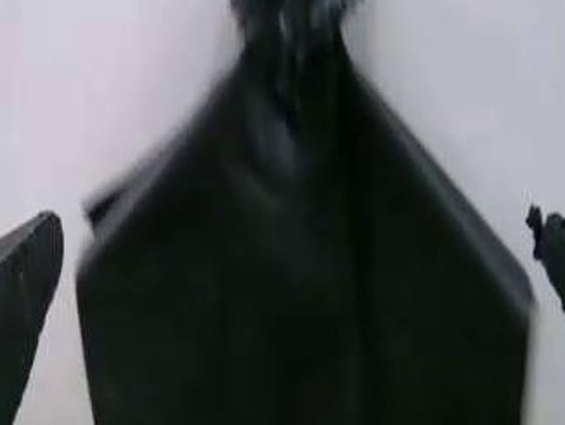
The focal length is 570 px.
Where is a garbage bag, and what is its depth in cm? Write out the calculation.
Location: (304, 313)
Edges: (94, 238), (496, 238)
Size in the image = 496 - 94 = 402 px
Actual size ≈ 25.8 cm
Distance = focal length · actual size / size in the image = 570 · 25.8 / 402 = 36.6 cm
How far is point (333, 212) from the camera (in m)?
0.342
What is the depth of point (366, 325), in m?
0.350
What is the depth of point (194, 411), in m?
0.411
